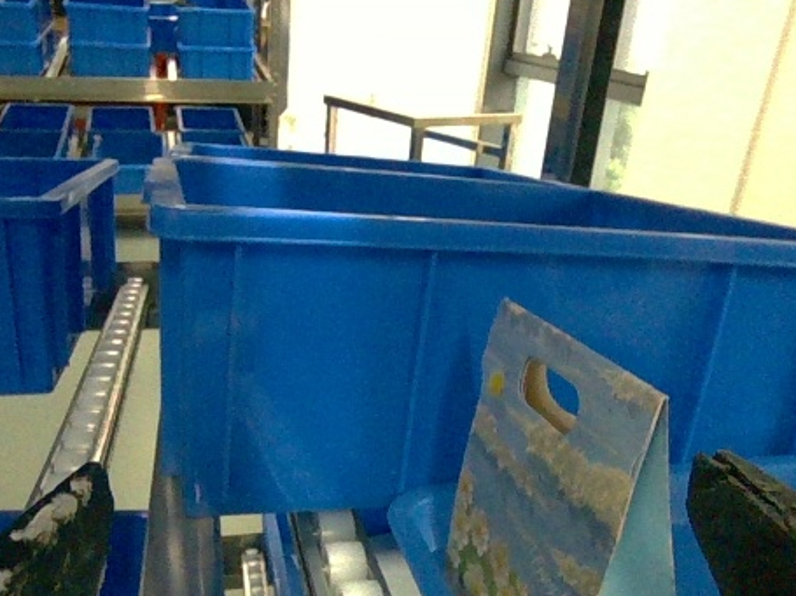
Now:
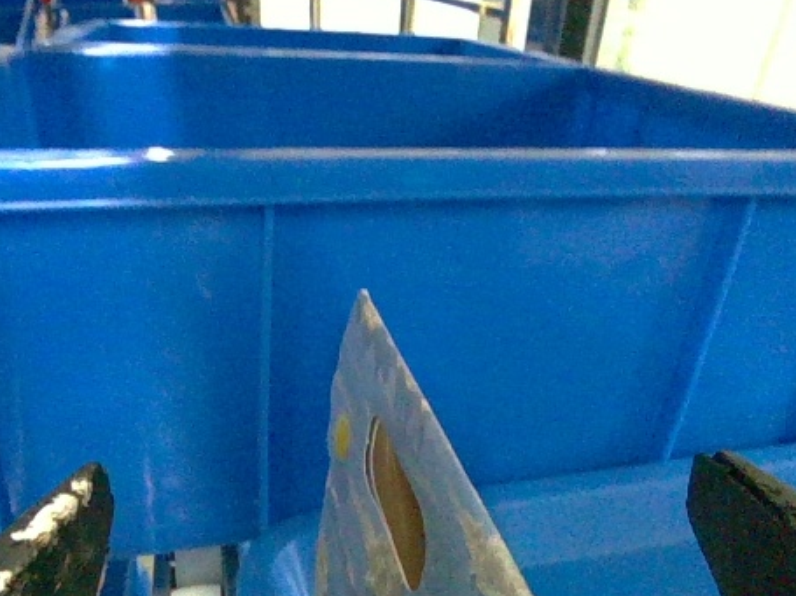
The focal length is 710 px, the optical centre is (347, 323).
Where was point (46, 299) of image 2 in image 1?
[289, 305]
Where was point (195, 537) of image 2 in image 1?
[352, 495]
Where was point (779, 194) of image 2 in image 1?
[752, 265]
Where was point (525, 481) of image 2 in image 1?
hidden
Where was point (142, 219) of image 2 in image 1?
[357, 256]
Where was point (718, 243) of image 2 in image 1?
[713, 297]
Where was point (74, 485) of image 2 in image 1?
on the gripper
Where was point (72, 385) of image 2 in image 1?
[292, 368]
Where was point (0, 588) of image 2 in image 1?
on the gripper
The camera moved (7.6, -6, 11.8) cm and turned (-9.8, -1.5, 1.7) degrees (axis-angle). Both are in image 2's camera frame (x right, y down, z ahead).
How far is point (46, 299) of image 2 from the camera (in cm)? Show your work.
In image 1: (289, 305)
Lens distortion: small
Without the rotation = (289, 305) rotated by (9.8, 1.5, -1.7) degrees = (304, 183)
Parallax in x = 304 - 46 = 258 px
Pixels from centre = 304 - 347 = -43 px
Depth = (focal length * move right - pixels from centre * move ahead) / parallax = (710 * 7.6 - (-43) * 11.8) / 258 = (5396 - (-507.4)) / 258 = 5903.4 / 258 = 22.9 cm
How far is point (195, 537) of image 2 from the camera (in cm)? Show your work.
In image 1: (352, 495)
Lens distortion: small
Without the rotation = (352, 495) rotated by (9.8, 1.5, -1.7) degrees = (373, 370)
Parallax in x = 373 - 195 = 178 px
Pixels from centre = 373 - 347 = 26 px
Depth = (focal length * move right - pixels from centre * move ahead) / parallax = (710 * 7.6 - 26 * 11.8) / 178 = (5396 - 306.8) / 178 = 5089.2 / 178 = 28.6 cm
